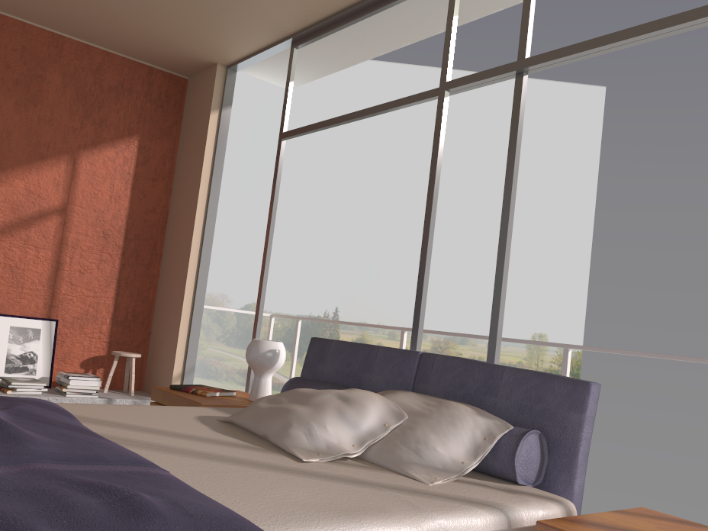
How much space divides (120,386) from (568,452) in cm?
456

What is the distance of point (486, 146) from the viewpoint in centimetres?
2303

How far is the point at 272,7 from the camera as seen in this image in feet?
15.4

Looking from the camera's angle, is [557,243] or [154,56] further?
[557,243]

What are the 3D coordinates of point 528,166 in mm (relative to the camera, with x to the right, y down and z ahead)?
(5912, -3348, 22937)

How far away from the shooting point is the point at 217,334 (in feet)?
73.8

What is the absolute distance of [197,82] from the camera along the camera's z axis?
6.12m

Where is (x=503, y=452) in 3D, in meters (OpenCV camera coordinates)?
(0.50, 0.63, 2.26)

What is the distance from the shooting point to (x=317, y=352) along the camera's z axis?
351cm

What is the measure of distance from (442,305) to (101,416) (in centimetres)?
2029

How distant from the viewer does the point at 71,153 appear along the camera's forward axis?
565cm

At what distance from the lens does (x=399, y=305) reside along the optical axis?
22.5 metres

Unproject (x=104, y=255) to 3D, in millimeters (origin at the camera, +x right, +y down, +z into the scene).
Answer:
(-2134, -81, 5811)

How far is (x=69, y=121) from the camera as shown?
563cm

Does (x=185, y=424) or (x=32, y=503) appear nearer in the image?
(x=32, y=503)

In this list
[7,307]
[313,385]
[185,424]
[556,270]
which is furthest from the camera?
[556,270]

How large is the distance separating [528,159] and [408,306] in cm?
646

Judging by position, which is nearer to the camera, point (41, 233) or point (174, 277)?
point (41, 233)

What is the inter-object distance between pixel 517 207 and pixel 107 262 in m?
18.7

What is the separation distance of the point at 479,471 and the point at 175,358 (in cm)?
375

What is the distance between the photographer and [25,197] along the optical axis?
5.43 meters

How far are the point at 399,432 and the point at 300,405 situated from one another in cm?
42

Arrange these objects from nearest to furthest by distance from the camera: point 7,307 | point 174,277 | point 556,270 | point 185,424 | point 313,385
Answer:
point 185,424 < point 313,385 < point 7,307 < point 174,277 < point 556,270
